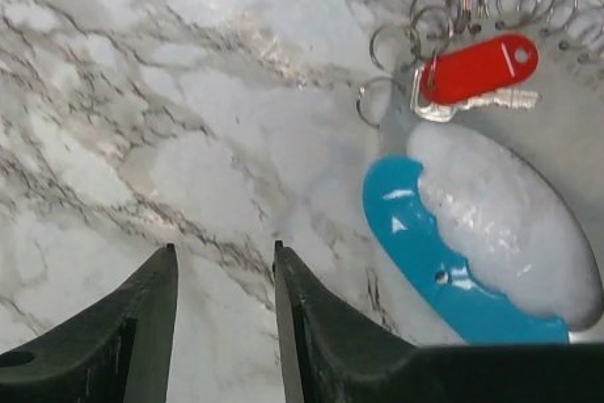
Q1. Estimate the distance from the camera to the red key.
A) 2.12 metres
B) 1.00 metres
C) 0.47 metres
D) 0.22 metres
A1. D)

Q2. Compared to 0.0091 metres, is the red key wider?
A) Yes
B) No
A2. A)

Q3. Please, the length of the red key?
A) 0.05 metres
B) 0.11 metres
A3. A)

